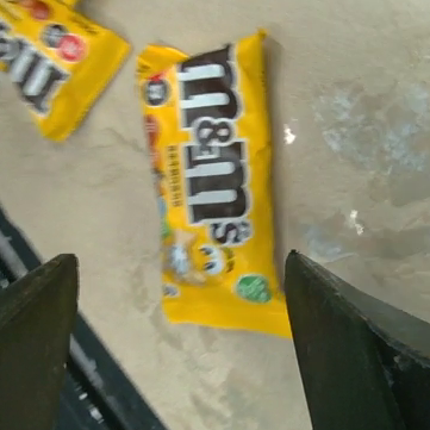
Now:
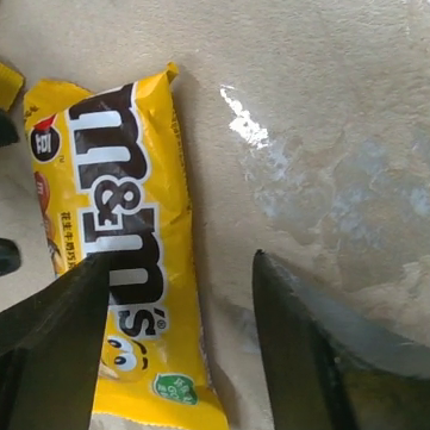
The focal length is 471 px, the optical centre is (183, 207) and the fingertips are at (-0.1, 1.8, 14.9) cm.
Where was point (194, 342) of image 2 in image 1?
[270, 251]
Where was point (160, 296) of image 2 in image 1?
[245, 212]
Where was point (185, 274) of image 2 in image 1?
[265, 195]
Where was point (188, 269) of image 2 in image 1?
[267, 192]
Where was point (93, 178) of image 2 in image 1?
[194, 118]
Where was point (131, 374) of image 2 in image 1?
[217, 277]
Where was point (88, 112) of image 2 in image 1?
[195, 66]
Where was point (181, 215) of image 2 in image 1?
[265, 147]
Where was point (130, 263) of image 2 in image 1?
[222, 185]
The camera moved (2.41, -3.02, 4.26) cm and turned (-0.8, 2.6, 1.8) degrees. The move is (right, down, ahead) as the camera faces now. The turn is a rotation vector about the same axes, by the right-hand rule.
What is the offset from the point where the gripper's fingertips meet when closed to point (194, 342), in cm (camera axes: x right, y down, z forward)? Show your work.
Same point in image 1: (270, 251)
Lens distortion: small
Without the rotation = (270, 251) rotated by (0.8, -2.6, -1.8) degrees = (249, 242)
Disparity in y = 242 - 342 = -100 px
Pixels from centre = 242 - 207 = 35 px
Depth = (focal length * move down - pixels from centre * move ahead) / disparity = (471 * (-3.02) - 35 * 4.26) / (-100) = (-1422.42 - 149.1) / (-100) = -1571.52 / (-100) = 15.7 cm
Right of the camera = (x - centre x) * depth / focal length = (194 - 183) * 15.7 / 471 = 0.4 cm
Down from the camera = (y - centre y) * depth / focal length = (342 - 207) * 15.7 / 471 = 4.5 cm
From the fingertips = (right, down, depth) - fingertips = (0.4, 4.5, 15.7) - (-0.1, 1.8, 14.9) = (0.5, 2.7, 0.8) cm
Between the fingers? no
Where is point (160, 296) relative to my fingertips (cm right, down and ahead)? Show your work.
Same point in image 1: (245, 212)
Lens distortion: small
Without the rotation = (245, 212) rotated by (0.8, -2.6, -1.8) degrees = (223, 204)
Disparity in y = 204 - 296 = -92 px
Pixels from centre = 204 - 207 = -3 px
Depth = (focal length * move down - pixels from centre * move ahead) / disparity = (471 * (-3.02) - (-3) * 4.26) / (-92) = (-1422.42 - (-12.78)) / (-92) = -1409.64 / (-92) = 15.3 cm
Right of the camera = (x - centre x) * depth / focal length = (160 - 183) * 15.3 / 471 = -0.7 cm
Down from the camera = (y - centre y) * depth / focal length = (296 - 207) * 15.3 / 471 = 2.9 cm
From the fingertips = (right, down, depth) - fingertips = (-0.7, 2.9, 15.3) - (-0.1, 1.8, 14.9) = (-0.6, 1.1, 0.4) cm
Between the fingers? yes
